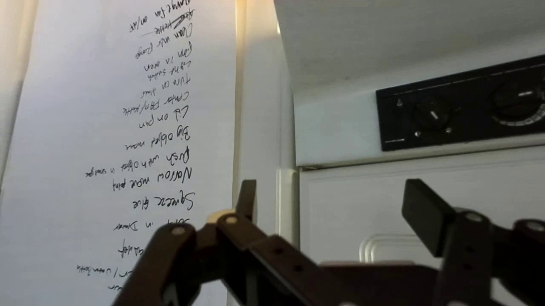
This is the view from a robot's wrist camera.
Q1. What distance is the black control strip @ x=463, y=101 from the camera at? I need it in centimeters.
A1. around 22.4 cm

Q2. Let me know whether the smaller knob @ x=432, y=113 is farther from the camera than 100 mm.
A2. yes

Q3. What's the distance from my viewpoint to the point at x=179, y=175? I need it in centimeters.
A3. around 37.6 cm

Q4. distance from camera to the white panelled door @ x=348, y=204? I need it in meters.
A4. around 0.267 m

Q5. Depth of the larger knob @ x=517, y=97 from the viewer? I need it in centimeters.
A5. around 20.6 cm

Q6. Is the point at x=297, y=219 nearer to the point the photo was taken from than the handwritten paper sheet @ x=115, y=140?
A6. yes

